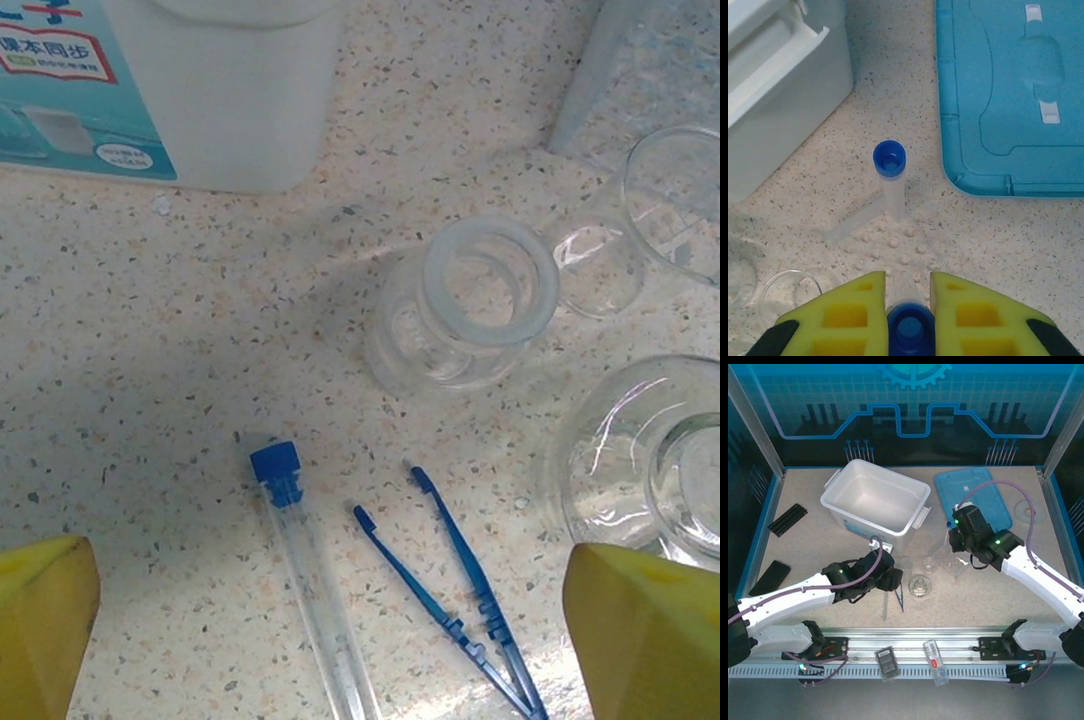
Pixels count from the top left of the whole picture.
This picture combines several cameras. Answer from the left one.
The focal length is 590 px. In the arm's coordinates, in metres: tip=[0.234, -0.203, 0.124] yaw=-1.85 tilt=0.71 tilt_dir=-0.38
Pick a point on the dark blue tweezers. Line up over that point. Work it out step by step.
Dark blue tweezers: pixel (485, 602)
Going straight down, the gripper lands at: (302, 533)
Error right in the picture ≈ 0.061 m
Error up in the picture ≈ -0.022 m
Picture right, in the arm's axes = (cos(yaw), sin(yaw)) = (cos(-1.85), sin(-1.85)) = (-0.276, -0.961)
Picture up, in the arm's axes = (-sin(yaw), cos(yaw)) = (0.961, -0.276)
Move = error right × picture right + error up × picture up = 0.061 × (-0.276, -0.961) + (-0.022) × (0.961, -0.276) = (-0.038, -0.053) m
Goal = tip + move = (0.234, -0.203) + (-0.038, -0.053) = (0.196, -0.256) m
Length of the move = √((-0.038)² + (-0.053)²) = 0.065 m
Lined up before moving (within 0.02 m)? 0.065 ≥ 0.02, so no
